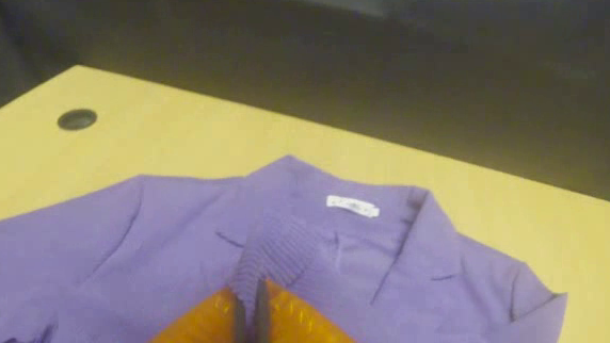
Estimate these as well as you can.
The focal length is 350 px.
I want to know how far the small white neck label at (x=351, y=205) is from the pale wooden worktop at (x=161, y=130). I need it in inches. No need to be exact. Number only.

9

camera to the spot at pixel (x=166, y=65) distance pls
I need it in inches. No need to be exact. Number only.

17

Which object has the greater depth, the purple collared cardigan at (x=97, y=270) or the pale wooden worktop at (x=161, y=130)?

pale wooden worktop

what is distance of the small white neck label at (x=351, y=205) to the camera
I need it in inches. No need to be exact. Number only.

13

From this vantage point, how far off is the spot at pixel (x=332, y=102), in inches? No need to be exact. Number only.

17

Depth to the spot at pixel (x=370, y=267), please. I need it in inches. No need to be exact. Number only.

11

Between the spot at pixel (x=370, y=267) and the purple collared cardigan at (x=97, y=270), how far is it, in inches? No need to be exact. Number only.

9

